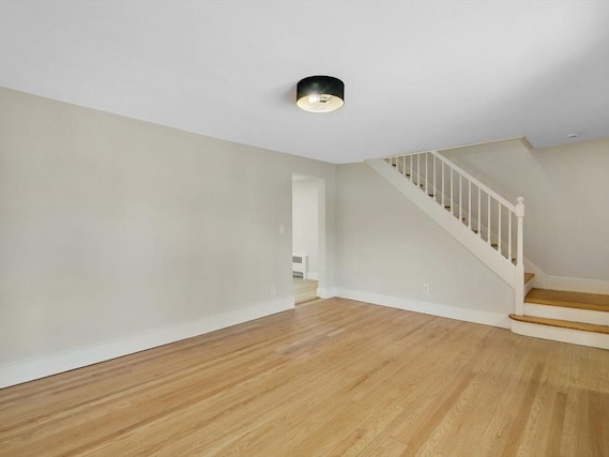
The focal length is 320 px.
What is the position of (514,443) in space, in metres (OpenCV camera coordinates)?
(1.28, 1.31, 2.03)

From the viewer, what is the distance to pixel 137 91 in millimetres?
2640

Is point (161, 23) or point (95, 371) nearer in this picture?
point (161, 23)

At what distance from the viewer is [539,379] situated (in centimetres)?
288

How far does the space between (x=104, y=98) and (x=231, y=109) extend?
3.63 ft

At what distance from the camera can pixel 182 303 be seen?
12.2 ft

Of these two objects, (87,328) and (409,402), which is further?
(87,328)

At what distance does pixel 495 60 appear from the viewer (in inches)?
86.3

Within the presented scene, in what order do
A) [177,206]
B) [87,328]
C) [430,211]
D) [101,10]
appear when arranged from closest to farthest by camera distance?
[101,10] → [87,328] → [177,206] → [430,211]

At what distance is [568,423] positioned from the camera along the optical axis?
88.5 inches

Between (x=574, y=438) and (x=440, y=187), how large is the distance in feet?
13.2

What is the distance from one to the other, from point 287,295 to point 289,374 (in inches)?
85.7

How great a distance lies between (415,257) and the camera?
5.11 meters

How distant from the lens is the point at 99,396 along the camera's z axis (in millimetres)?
2483

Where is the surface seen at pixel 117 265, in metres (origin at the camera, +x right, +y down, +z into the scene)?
(-1.89, 0.38, 3.19)

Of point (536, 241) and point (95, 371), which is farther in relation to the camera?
point (536, 241)

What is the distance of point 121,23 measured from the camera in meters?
1.72

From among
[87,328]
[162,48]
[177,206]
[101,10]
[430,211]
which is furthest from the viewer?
[430,211]

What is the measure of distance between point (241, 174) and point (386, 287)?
2.98m

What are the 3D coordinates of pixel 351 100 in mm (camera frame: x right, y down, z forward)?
(403, -1114, 2821)

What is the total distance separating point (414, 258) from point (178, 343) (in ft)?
11.8

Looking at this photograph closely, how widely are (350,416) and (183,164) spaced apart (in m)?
3.09

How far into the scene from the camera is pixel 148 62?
2.15 metres
